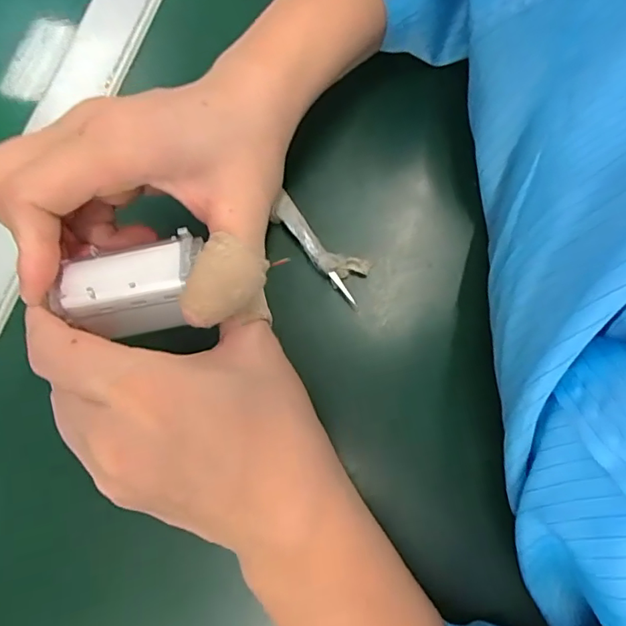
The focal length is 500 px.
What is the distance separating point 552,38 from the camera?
0.200 metres

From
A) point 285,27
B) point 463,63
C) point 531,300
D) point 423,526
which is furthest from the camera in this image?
point 463,63

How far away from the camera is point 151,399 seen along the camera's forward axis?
15.9 cm

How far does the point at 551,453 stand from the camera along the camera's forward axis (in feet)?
0.527

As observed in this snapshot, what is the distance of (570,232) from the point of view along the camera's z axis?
16.7 cm

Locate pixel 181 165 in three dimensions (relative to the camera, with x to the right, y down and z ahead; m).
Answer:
(-0.046, -0.052, 0.177)

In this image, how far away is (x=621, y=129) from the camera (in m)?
0.158

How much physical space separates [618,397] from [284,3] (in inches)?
8.33

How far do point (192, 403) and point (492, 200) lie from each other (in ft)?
0.560

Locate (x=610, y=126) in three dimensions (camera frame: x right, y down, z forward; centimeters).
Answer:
(9.7, -6.1, 16.3)

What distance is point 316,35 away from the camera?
21.6cm

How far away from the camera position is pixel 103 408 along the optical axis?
15.9 centimetres

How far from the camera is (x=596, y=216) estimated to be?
0.521 feet

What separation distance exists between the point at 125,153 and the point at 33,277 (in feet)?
0.181

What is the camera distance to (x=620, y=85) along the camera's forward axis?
6.55 inches

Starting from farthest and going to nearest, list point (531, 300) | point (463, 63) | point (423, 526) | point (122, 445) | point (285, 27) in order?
point (463, 63) > point (423, 526) > point (285, 27) > point (531, 300) > point (122, 445)

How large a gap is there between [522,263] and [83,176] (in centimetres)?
15.8

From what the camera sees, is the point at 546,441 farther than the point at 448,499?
No

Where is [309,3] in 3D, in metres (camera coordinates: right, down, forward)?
(-0.002, -0.137, 0.223)

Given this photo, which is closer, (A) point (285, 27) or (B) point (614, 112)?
(B) point (614, 112)

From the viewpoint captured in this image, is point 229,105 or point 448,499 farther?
point 448,499

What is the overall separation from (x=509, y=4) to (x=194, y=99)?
0.450 ft

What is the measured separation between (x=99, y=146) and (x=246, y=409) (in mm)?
99
